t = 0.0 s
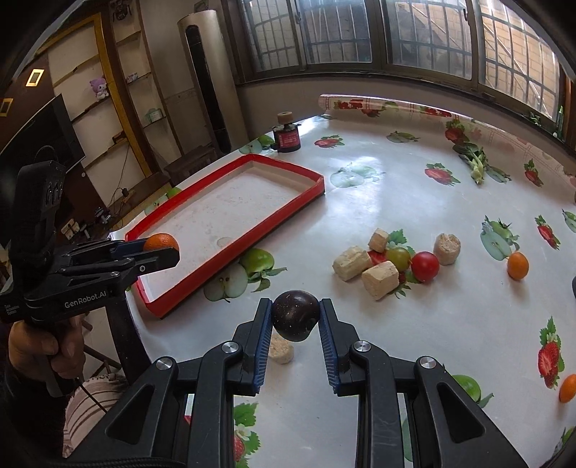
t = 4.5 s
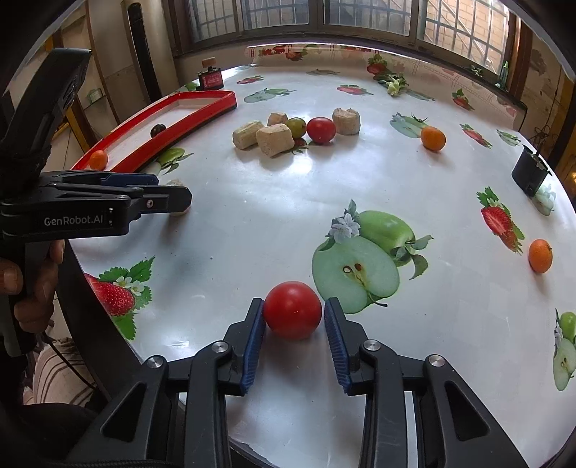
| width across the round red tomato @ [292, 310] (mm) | 30 |
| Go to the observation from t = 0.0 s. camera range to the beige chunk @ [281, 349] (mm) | 164 |
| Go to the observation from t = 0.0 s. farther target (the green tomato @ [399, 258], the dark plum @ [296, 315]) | green tomato |
